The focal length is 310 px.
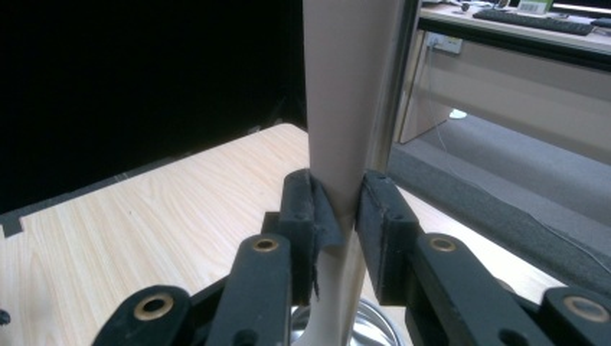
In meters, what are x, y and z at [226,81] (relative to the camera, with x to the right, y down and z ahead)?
(-0.172, -0.202, 0.692)

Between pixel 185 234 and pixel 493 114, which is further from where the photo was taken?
pixel 493 114

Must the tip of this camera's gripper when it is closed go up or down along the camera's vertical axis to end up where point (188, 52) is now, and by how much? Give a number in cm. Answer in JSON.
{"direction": "up", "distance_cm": 24.4}

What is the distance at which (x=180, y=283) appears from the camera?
0.400 metres

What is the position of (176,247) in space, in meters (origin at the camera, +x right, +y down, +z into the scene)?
(-0.183, 0.106, 0.445)

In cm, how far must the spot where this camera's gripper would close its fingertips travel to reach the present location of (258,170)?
49.7

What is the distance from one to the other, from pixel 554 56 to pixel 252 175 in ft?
4.496

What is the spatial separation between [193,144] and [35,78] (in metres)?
0.290

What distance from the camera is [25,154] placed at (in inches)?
20.74

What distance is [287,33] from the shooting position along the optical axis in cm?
73.4

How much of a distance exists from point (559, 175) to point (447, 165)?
0.673m

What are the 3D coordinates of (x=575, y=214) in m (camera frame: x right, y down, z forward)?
(1.419, 0.217, 1.629)

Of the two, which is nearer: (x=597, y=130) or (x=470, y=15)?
(x=597, y=130)

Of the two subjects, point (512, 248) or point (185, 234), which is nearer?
point (185, 234)

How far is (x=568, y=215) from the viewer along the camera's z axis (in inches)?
63.89

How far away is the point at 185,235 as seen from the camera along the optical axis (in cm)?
46.3

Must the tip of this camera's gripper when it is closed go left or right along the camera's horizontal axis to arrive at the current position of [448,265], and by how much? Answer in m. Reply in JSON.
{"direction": "right", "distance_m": 0.020}

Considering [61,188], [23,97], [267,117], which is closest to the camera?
[23,97]

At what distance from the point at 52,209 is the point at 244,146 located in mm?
344

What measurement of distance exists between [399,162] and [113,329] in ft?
6.556

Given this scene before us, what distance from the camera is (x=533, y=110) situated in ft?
4.823

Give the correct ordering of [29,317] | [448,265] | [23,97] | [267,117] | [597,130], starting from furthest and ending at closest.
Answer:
[597,130], [267,117], [23,97], [29,317], [448,265]

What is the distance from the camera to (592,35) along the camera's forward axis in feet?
4.149

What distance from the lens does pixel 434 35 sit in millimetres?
1605

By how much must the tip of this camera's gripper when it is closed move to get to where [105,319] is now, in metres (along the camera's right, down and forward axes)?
(-0.240, 0.164, 0.248)

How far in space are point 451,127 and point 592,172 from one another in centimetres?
86.1

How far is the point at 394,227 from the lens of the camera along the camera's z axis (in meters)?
0.074
